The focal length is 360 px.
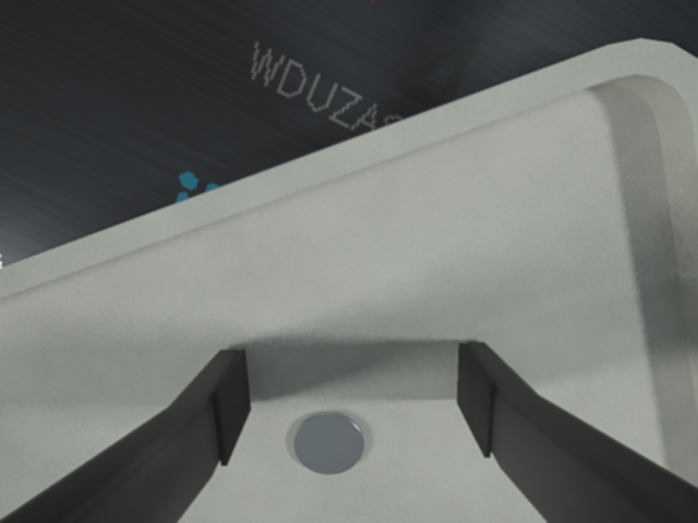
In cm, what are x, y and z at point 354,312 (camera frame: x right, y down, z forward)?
(0.2, 1.6, 11.2)

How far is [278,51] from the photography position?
0.097m

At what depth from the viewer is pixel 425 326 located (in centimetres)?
11.3

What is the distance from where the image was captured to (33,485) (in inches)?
5.03

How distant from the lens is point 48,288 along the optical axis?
110mm

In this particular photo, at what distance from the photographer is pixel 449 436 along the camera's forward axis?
0.404ft

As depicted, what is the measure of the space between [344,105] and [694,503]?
107mm

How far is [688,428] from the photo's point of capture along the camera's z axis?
0.123 meters

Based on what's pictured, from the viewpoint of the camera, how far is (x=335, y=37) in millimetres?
97

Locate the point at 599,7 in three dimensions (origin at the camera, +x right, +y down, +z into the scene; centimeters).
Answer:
(6.7, -6.8, 9.5)

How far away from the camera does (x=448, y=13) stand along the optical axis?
9.5cm
